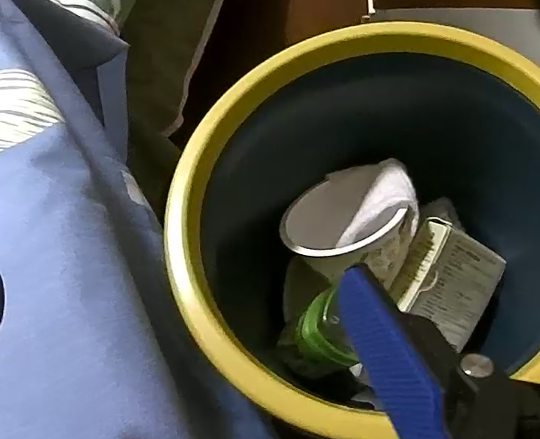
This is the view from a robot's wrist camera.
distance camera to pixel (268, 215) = 31 centimetres
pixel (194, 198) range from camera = 23 centimetres
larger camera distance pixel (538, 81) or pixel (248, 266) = Pixel (248, 266)
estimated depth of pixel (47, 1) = 34 centimetres
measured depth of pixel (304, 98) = 28 centimetres
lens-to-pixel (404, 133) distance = 31 centimetres
